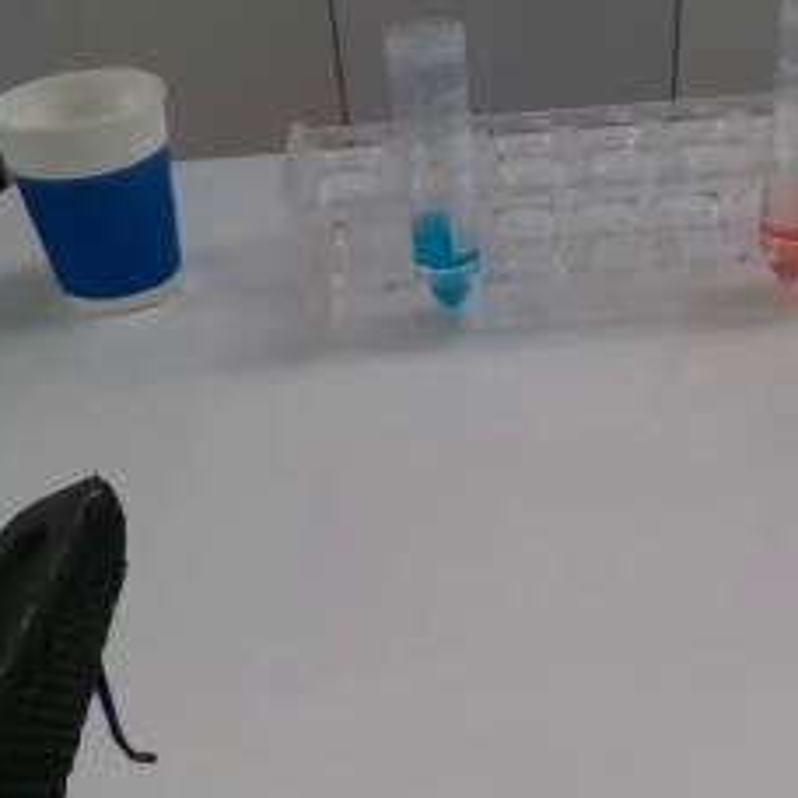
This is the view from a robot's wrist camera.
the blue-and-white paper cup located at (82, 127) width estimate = 6cm
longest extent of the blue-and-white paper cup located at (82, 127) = 11cm
